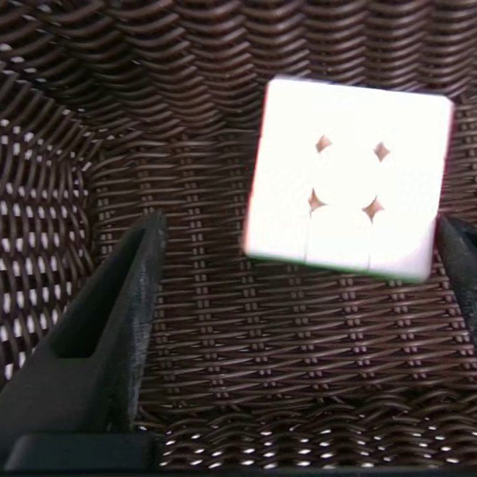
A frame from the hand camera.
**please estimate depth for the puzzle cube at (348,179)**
14.1 cm

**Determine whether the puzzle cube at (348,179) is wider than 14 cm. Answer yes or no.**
No

